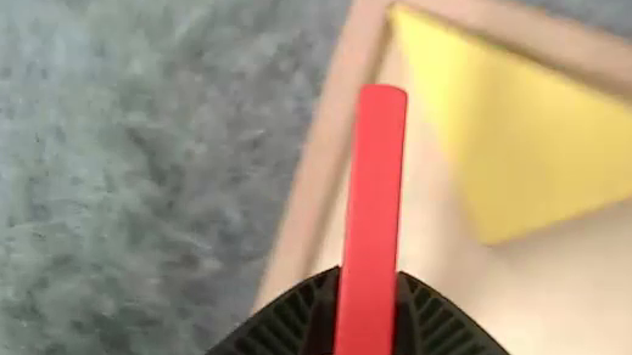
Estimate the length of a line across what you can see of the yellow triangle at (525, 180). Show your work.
Physical size ~ 4.7 cm
Opposite edges: (501, 240), (568, 78)
Size in the image = sqrt((568 - 501)**2 + (240 - 78)**2) = 175 px
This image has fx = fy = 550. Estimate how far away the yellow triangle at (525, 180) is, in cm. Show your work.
Distance from the camera = focal length * physical size / size in the image = 550 * 4.7 / 175 = 14.8 cm
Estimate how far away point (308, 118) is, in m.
0.164
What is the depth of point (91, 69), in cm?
17.0
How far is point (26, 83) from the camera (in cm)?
17.4
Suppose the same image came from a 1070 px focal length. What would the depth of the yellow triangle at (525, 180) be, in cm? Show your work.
Distance from the camera = focal length * physical size / size in the image = 1070 * 4.7 / 175 = 28.7 cm
